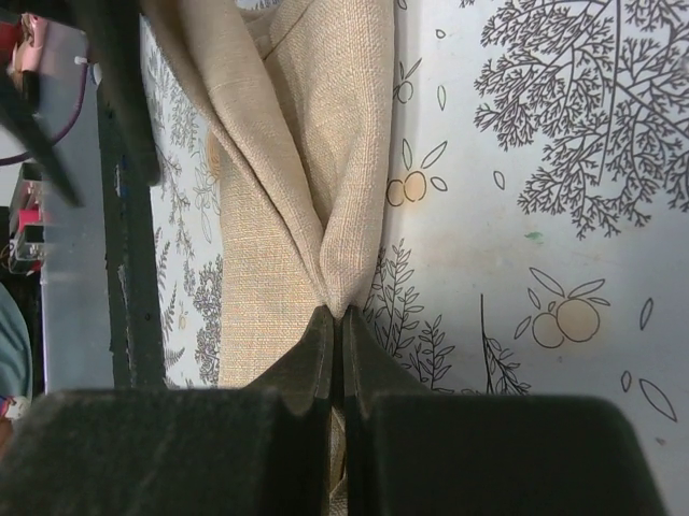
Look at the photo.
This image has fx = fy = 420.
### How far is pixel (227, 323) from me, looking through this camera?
Roughly 0.174 meters from the viewpoint.

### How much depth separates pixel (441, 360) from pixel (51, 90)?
Approximately 0.494 meters.

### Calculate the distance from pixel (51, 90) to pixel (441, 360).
Approximately 0.737 meters.

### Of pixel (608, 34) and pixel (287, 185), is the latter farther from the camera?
Yes.

